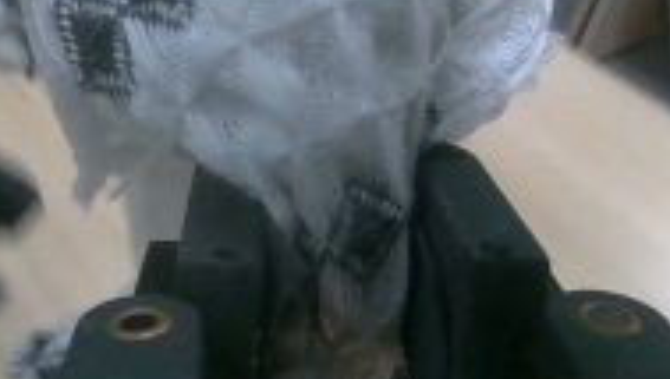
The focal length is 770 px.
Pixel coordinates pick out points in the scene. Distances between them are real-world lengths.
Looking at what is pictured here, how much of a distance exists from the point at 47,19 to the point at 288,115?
0.097 ft

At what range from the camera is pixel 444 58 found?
0.10 m

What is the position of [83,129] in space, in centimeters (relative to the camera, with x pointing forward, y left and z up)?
(9.5, 3.2, 0.8)

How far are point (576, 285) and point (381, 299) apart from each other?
28.8 centimetres

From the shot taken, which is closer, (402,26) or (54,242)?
(402,26)

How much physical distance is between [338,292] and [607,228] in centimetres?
33.3

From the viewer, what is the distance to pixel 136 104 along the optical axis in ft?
0.28

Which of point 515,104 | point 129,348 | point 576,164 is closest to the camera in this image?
point 129,348

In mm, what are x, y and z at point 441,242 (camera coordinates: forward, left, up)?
(87, -11, -6)

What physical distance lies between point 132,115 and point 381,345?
41mm

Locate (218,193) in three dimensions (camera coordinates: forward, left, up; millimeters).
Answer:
(89, 14, 0)

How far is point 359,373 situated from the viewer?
9.8cm

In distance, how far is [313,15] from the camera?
85 millimetres

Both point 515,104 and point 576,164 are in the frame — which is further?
point 515,104

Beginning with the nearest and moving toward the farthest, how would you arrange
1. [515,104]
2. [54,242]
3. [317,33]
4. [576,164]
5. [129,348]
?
[129,348], [317,33], [54,242], [576,164], [515,104]

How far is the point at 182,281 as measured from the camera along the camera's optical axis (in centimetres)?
7.5

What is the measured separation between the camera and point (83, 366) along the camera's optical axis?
0.06 meters

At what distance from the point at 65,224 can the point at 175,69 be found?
0.26 meters

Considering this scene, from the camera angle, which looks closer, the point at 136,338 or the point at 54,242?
the point at 136,338

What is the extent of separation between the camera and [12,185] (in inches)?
8.74

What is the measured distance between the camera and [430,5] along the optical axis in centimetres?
9.1

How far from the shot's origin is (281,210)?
8.9 centimetres
